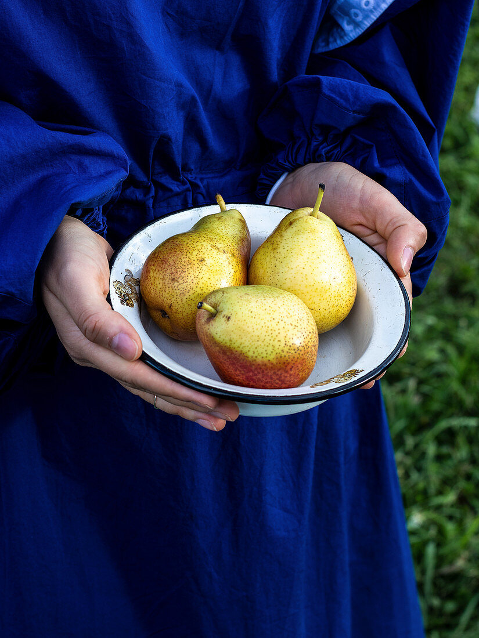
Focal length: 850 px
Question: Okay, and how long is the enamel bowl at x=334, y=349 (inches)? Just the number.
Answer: 8.4

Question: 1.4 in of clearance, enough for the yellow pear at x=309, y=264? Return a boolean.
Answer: false

